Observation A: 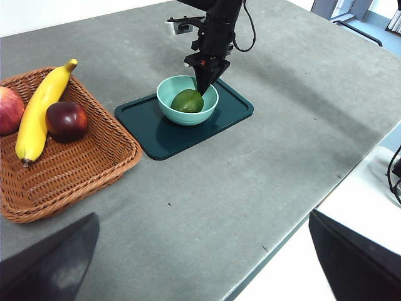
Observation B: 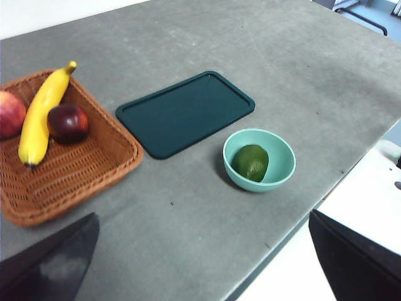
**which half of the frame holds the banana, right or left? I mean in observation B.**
Left

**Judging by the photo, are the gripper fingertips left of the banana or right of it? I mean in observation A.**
Right

